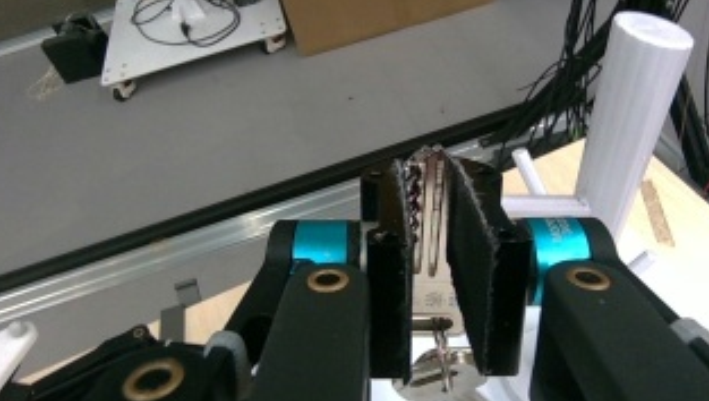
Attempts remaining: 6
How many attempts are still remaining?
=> 6 attempts
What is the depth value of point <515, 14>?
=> about 67.1 in
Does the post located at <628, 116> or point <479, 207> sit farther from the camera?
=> the post located at <628, 116>
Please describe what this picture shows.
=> A black robotic gripper with blue metallic fittings holds a shiny metal object above a workspace with white cylindrical posts, while a grey floor, cables and a wheeled white platform are visible beyond.
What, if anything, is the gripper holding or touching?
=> The gripper appears to be holding a flat, shiny metallic object with a serrated edge between its black jaws.
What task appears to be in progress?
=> The gripper appears to be handling a small metallic object, possibly a set of keys, near a structure with white posts, although the exact goal is not clear.
